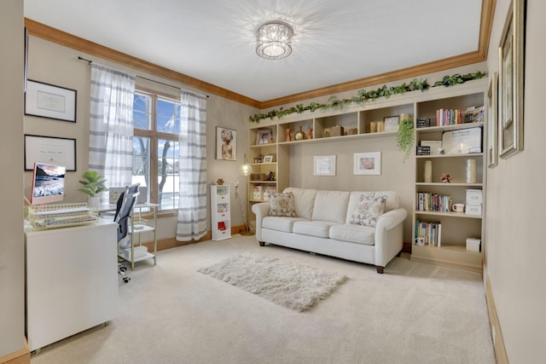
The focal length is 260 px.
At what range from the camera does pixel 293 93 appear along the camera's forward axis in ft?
16.7

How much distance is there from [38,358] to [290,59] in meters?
3.77

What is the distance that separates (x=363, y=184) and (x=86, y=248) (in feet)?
12.6

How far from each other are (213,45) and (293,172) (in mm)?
2836

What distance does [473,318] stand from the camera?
2.13 m

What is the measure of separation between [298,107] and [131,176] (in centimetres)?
298

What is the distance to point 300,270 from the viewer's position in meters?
3.14

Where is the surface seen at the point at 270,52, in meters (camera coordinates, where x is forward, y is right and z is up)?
(3.10, -0.04, 1.52)

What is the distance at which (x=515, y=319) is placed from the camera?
1.22 metres

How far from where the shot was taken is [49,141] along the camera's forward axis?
2934mm

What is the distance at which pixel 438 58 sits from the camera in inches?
139

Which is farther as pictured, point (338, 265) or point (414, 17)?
point (338, 265)

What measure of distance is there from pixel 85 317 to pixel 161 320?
0.52 metres

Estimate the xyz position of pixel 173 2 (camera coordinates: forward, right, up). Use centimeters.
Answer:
(241, -91, 164)

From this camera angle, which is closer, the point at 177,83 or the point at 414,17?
the point at 414,17

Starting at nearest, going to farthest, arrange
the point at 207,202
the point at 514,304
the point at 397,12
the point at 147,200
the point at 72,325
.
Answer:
the point at 514,304, the point at 72,325, the point at 397,12, the point at 147,200, the point at 207,202

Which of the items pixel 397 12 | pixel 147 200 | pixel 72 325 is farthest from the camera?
pixel 147 200

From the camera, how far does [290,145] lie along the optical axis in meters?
5.36

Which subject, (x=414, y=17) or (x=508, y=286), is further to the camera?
(x=414, y=17)

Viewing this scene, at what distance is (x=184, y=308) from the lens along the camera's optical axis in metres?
2.29

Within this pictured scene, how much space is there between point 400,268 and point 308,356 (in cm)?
211

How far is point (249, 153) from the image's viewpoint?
5.59 metres

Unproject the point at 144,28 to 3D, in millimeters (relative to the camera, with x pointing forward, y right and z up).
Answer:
(2855, -1390, 1662)
